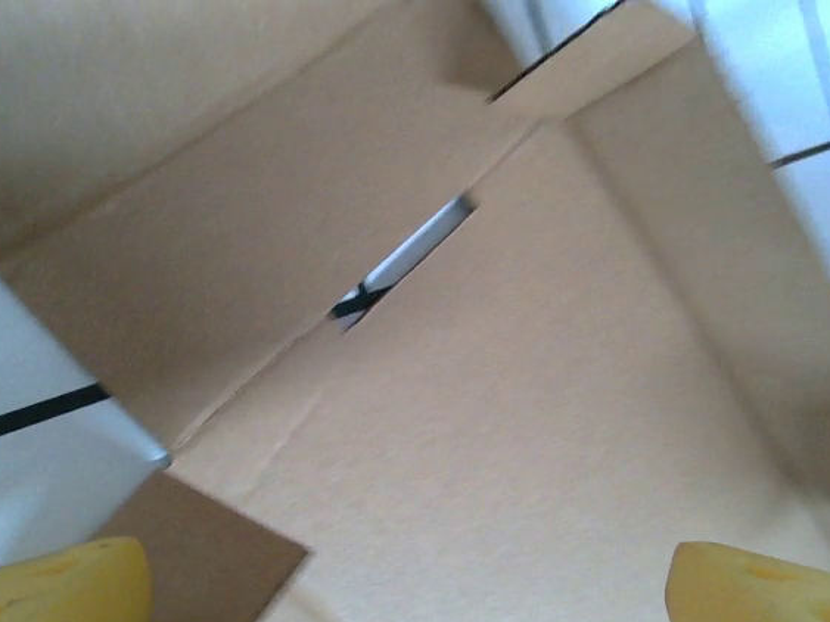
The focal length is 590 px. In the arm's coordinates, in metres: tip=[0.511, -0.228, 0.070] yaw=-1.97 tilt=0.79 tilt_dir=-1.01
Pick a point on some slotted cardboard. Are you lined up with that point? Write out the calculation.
Slotted cardboard: pixel (630, 327)
Where the gripper would land if it went straight down: (291, 529)
Error right in the picture ≈ 0.122 m
Error up in the picture ≈ 0.062 m
Picture right, in the arm's axes = (cos(yaw), sin(yaw)) = (cos(-1.97), sin(-1.97)) = (-0.389, -0.921)
Picture up, in the arm's axes = (-sin(yaw), cos(yaw)) = (0.921, -0.389)
Move = error right × picture right + error up × picture up = 0.122 × (-0.389, -0.921) + 0.062 × (0.921, -0.389) = (0.010, -0.136) m
Goal = tip + move = (0.511, -0.228) + (0.010, -0.136) = (0.521, -0.364) m
Length of the move = √(0.010² + (-0.136)²) = 0.136 m
Lined up (within 0.02 m)? 0.136 ≥ 0.02, so no
